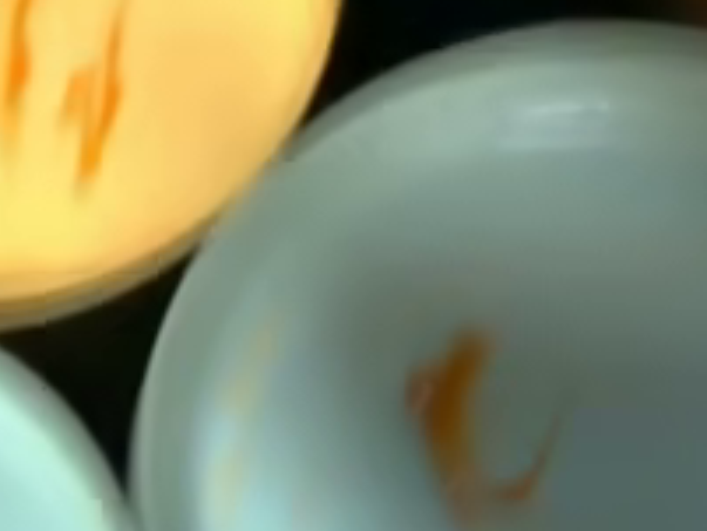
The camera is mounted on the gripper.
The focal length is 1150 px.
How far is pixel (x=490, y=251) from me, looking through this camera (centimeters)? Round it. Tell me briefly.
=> Close to 28 cm.
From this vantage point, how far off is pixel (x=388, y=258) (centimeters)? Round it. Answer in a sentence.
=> It's about 29 cm away.
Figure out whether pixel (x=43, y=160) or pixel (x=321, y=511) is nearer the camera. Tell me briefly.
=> Going with pixel (x=321, y=511).
